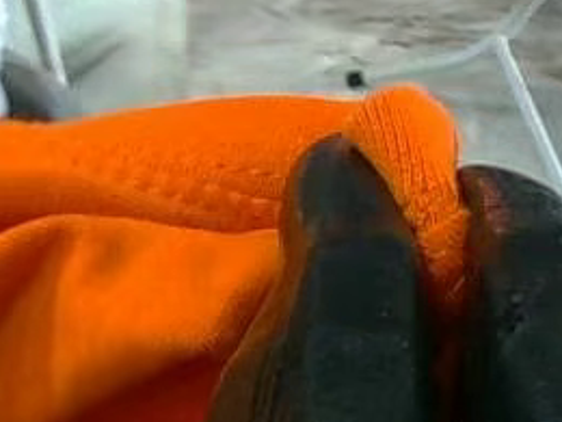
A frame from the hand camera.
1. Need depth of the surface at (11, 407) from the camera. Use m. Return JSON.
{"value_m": 0.10}
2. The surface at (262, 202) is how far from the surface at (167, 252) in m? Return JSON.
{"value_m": 0.01}
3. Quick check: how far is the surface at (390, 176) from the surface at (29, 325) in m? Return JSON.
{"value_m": 0.04}
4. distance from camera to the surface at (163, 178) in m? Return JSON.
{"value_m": 0.10}
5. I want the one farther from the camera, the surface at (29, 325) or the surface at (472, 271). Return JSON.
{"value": "surface at (29, 325)"}
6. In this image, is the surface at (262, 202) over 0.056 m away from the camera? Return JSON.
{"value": true}
